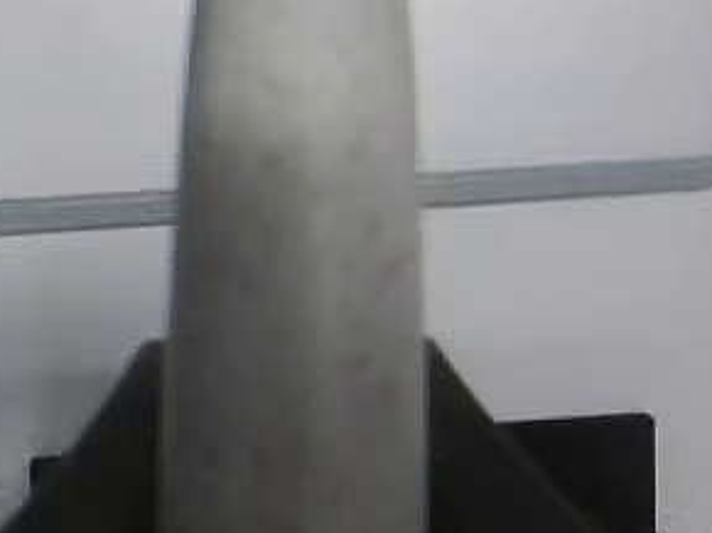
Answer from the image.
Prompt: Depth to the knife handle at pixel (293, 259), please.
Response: About 8.4 cm.

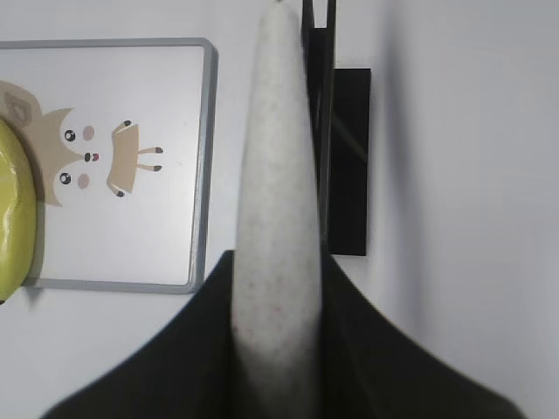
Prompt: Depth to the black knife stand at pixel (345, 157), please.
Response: About 32.4 cm.

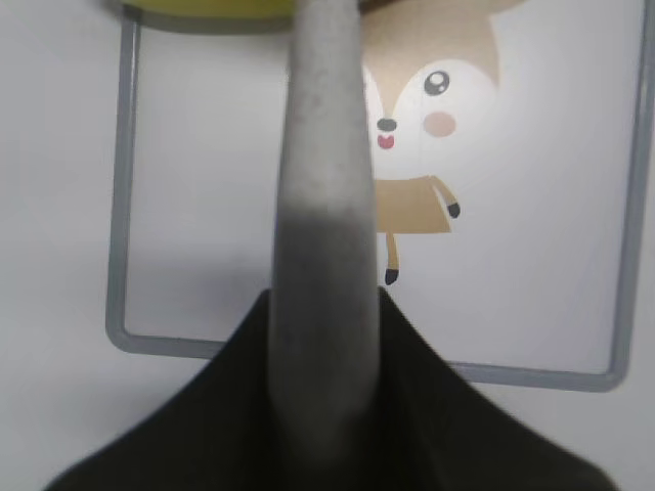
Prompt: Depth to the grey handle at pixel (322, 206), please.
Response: About 8.5 cm.

